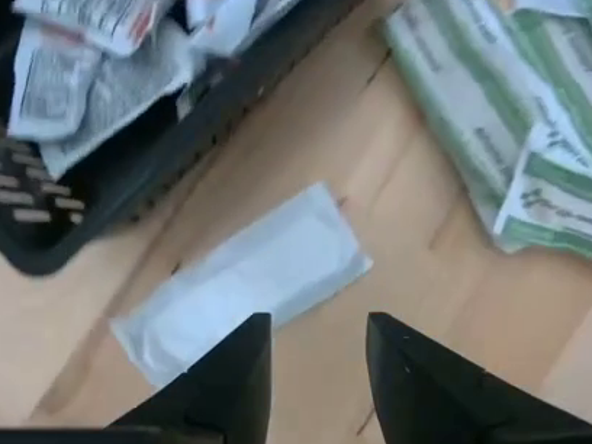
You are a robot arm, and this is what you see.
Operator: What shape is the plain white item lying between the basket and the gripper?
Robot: It is a long, flat rectangle.
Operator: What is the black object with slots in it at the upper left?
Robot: It is a black plastic basket or tray.
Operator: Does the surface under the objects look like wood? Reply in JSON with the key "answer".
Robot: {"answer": "yes"}
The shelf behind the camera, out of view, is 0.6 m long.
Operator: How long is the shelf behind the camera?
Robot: 0.6 m
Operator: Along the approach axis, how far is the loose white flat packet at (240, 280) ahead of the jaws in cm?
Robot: 4.7 cm
